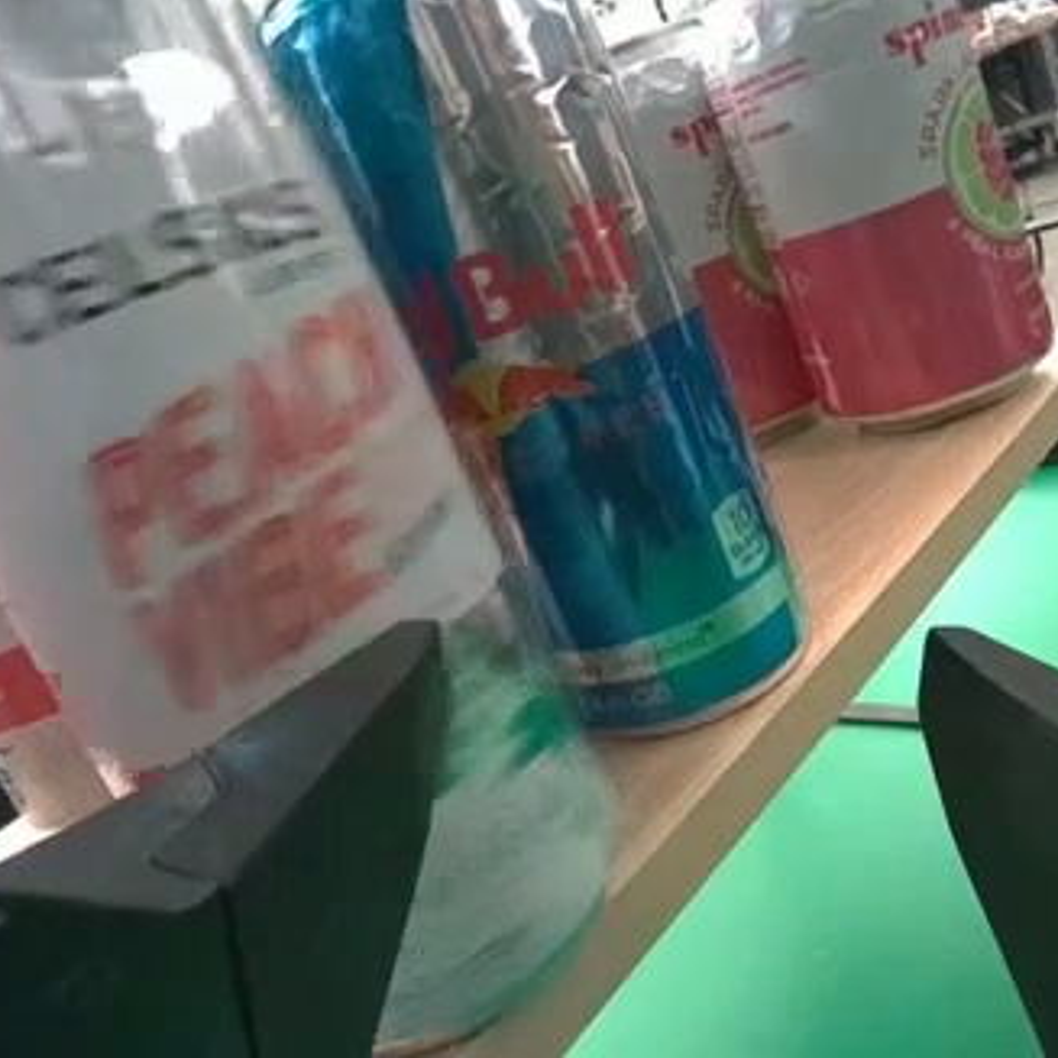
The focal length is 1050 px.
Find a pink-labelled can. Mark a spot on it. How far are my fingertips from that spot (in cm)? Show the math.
Where the fingertips would meet: at (685, 668), depth ≈ 11.0 cm
Pink-labelled can: at (849, 98), depth ≈ 24.5 cm
Ahead = object depth - fingertip depth = 24.5 - 11.0 = 13.5 cm
Right of the fingertips ≈ 5.1 cm
Down from the fingertips ≈ -10.9 cm
Straight-line distance = √(ahead² + right² + down²) = √(13.5² + 5.1² + (-10.9)²) = 18.1 cm
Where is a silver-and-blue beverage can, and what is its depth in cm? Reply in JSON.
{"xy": [438, 56], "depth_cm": 14.8}
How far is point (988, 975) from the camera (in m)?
0.294
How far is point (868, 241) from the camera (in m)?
0.257
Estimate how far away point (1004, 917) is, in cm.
8.9
